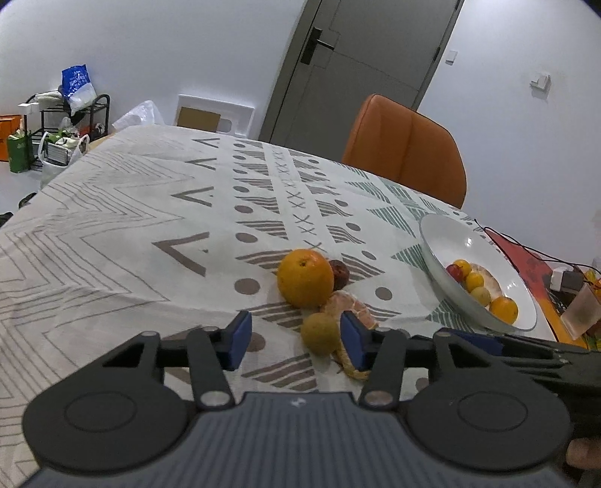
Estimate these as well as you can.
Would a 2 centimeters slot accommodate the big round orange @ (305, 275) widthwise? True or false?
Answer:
false
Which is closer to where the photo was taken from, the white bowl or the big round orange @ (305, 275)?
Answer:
The big round orange is in front.
